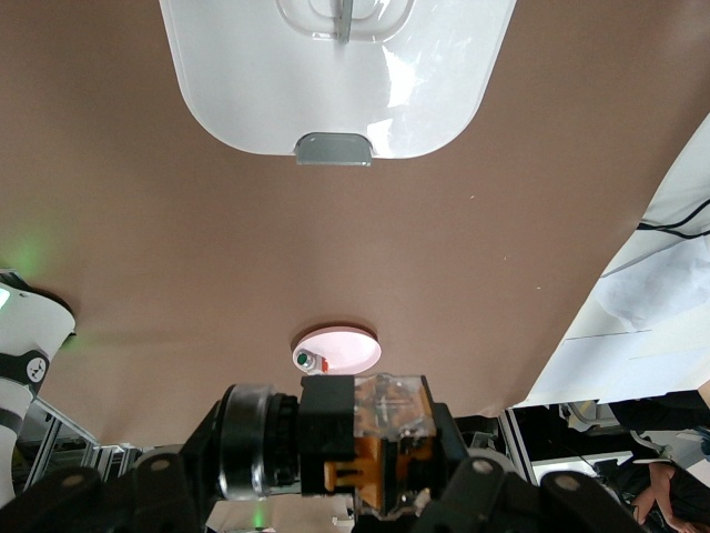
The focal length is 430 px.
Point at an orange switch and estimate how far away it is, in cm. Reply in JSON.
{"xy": [366, 428], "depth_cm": 12.0}
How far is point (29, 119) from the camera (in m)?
0.474
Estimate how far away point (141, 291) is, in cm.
71.1
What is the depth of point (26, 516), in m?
0.091
